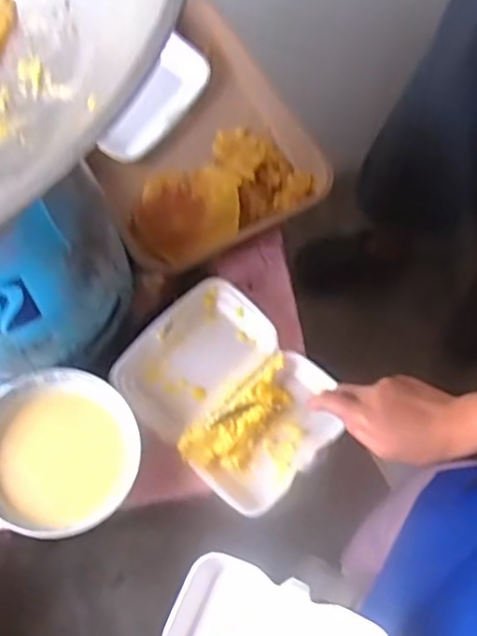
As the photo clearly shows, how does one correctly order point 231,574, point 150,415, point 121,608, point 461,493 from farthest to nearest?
point 121,608 > point 150,415 > point 461,493 > point 231,574

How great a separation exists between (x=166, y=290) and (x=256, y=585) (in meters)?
0.374

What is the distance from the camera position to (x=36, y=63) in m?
0.452

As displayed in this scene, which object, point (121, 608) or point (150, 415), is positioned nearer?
point (150, 415)

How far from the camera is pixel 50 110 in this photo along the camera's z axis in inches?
17.06

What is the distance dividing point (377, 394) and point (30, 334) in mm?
330

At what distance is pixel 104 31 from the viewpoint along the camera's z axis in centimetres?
42.8

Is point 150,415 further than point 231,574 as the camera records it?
Yes

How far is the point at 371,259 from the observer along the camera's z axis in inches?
59.76

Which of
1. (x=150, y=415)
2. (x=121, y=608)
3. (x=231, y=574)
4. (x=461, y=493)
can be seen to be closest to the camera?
(x=231, y=574)

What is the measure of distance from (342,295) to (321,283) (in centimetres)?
6.2

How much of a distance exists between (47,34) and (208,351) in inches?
14.22

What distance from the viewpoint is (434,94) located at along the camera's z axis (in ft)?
2.915

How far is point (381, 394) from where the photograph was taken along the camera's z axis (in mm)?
548

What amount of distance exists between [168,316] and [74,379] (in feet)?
0.409

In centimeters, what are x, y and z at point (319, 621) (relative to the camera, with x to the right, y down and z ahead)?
(6.6, 24.6, 47.1)

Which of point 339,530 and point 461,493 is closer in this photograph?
point 461,493

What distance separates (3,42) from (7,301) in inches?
8.68

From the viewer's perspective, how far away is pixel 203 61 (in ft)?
2.833

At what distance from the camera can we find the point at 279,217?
77.7 centimetres

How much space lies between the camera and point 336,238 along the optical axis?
4.917 ft

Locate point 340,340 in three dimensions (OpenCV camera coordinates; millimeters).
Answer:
(261, 70, 1613)

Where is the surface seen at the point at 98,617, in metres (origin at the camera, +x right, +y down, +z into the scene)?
(-0.298, 0.639, 1.245)
